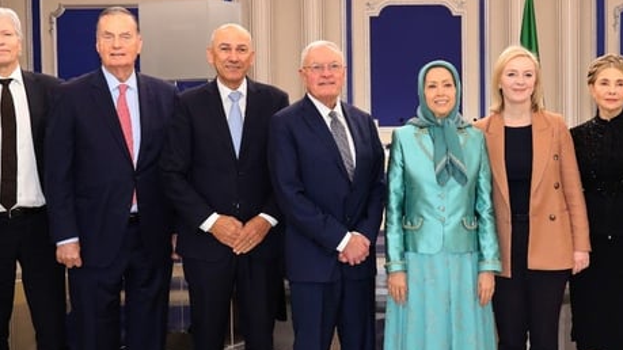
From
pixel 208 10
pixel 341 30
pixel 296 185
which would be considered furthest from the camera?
pixel 341 30

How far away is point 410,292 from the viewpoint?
3.32 m

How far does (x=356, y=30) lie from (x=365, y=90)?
559mm

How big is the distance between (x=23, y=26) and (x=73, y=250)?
5592mm

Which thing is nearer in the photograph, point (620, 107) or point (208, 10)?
point (620, 107)

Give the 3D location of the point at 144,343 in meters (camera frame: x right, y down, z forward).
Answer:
(-0.65, 0.66, 3.63)

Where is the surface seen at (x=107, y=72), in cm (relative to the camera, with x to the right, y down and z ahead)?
(-78, -39, 361)

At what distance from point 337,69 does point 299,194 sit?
0.49m

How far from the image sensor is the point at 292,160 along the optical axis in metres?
3.35

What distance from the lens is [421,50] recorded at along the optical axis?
28.1 ft

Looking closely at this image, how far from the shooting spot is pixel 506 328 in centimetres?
347

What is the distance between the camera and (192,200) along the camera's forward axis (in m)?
3.40

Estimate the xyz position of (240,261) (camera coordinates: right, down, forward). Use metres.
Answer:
(-0.27, 0.33, 3.53)

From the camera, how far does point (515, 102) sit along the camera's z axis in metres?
3.39

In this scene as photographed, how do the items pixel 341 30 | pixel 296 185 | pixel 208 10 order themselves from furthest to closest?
pixel 341 30, pixel 208 10, pixel 296 185

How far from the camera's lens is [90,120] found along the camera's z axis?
3.51 meters

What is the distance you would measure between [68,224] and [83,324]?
0.42 metres

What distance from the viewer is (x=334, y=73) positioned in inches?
134

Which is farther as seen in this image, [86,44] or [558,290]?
[86,44]

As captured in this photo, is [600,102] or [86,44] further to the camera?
[86,44]

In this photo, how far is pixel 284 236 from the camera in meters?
3.56

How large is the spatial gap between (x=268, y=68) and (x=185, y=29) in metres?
2.48

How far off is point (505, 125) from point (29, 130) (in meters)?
1.83
